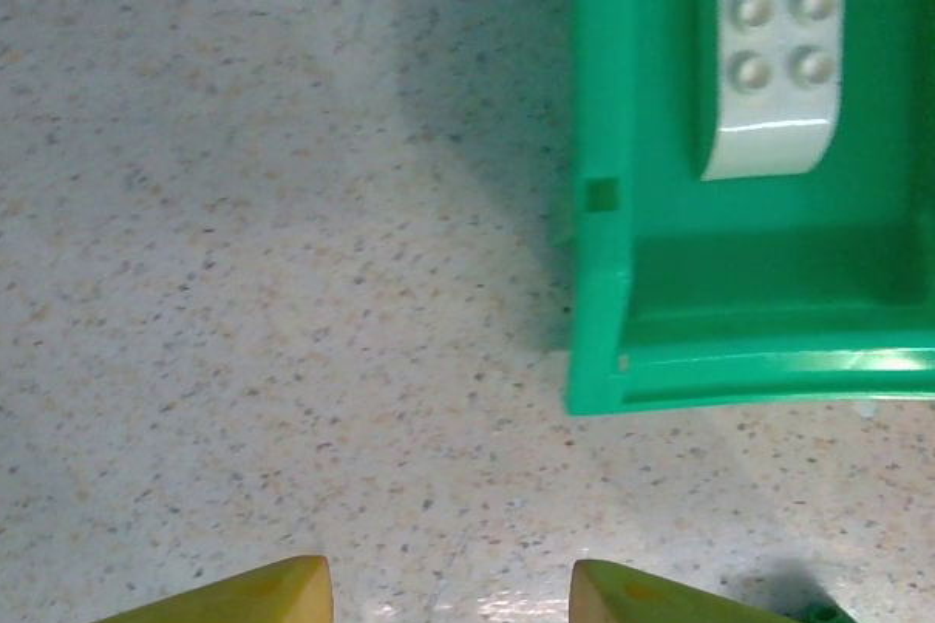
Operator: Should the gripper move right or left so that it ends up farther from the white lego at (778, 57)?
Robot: left
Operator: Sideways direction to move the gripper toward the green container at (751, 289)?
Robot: right
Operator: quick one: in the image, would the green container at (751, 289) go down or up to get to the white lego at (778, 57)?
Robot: up
